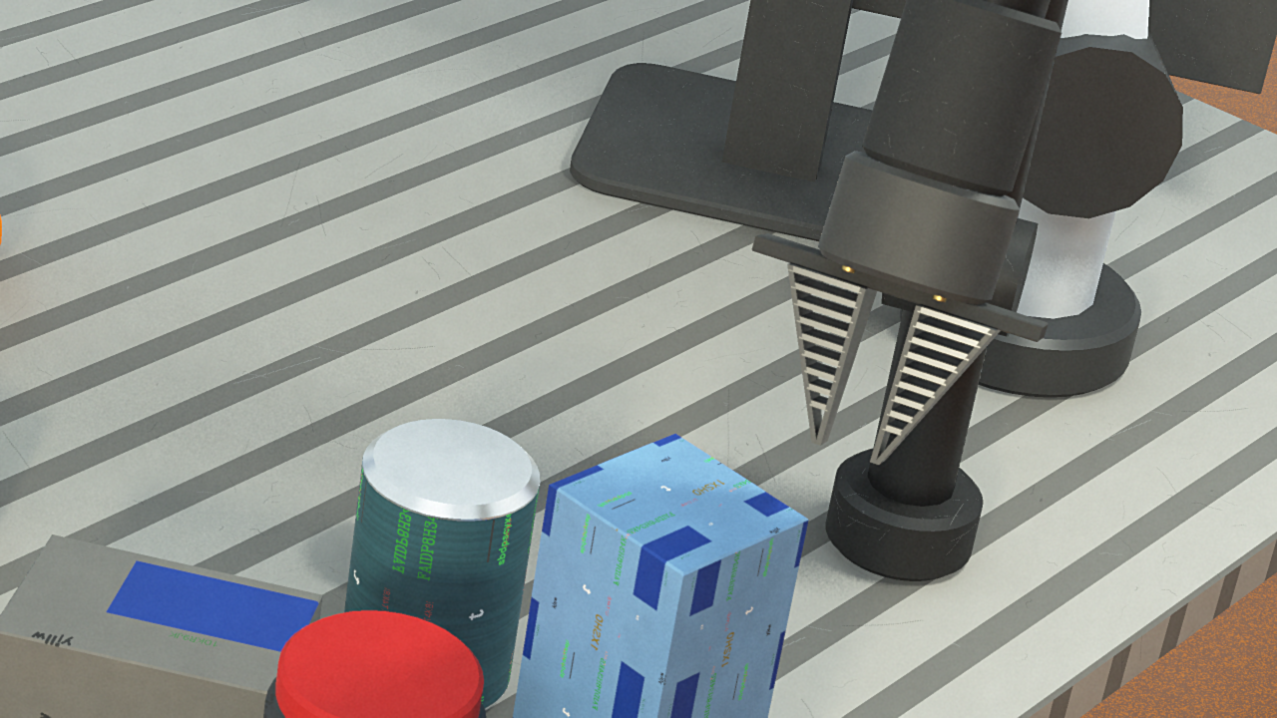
Relative to the camera, the monitor seen at column 788, row 104 sits at a depth of 179 cm.
From where the picture was taken, the surface at column 941, row 40 is about 111 cm away.
Of the surface at column 637, row 271 and the surface at column 494, row 692, the camera is closer to the surface at column 494, row 692.
Between the surface at column 797, row 10 and the surface at column 149, row 467, the one more in the foreground is the surface at column 149, row 467.
The distance separating the can seen at column 447, row 536 and the monitor seen at column 788, row 104 is roughly 58 cm.
The z-distance from the camera to the surface at column 887, row 28 is 204 cm.
From the viewpoint of this photo, the can seen at column 447, row 536 is 128 cm away.
The estimated distance from the surface at column 941, row 40 to the surface at column 797, row 10 is 66 cm.
